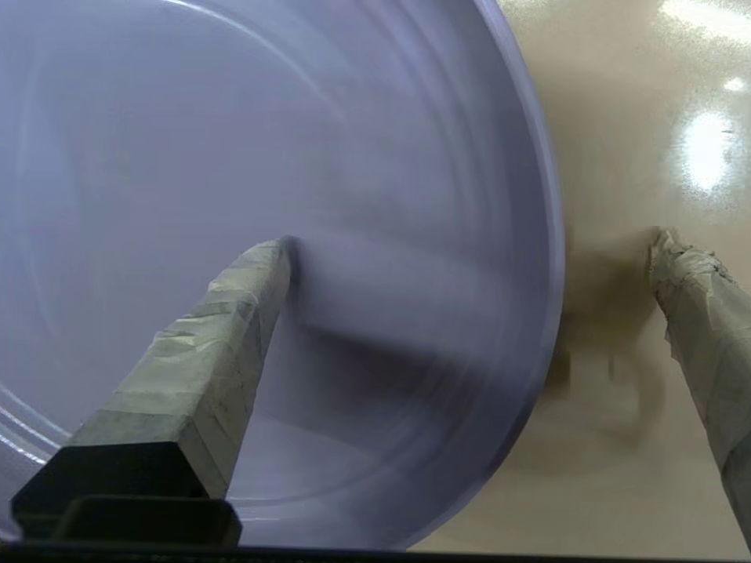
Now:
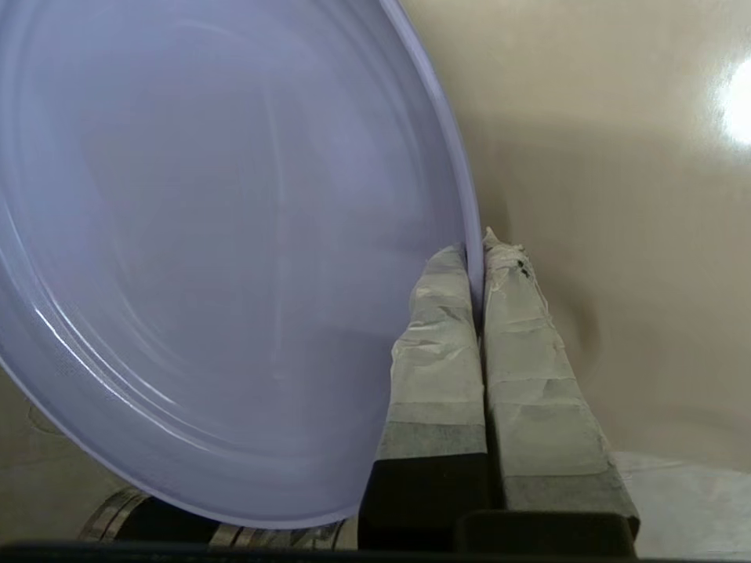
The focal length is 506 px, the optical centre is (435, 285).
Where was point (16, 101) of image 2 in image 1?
out of view
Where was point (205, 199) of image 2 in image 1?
[72, 325]
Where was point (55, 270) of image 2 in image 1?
out of view
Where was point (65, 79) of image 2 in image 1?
out of view
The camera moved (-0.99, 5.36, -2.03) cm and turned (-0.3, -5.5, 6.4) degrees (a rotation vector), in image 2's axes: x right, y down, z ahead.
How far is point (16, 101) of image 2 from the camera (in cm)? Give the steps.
Match in image 1: out of view, so can't triangulate
Depth by eye: about 17.3 cm
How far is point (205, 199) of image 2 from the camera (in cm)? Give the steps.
Match in image 1: (72, 325)
Lens distortion: small
With the camera's turn undone = (72, 325) rotated by (0.3, 5.5, -6.4) degrees = (147, 355)
Shift in y = 355 - 199 = 156 px
Pixels from centre = 355 - 285 = 70 px
Depth = (focal length * move down - pixels from centre * move ahead) / shift = (506 * 5.36 - 70 * (-2.03)) / 156 = (2712.16 - (-142.1)) / 156 = 2854.26 / 156 = 18.3 cm
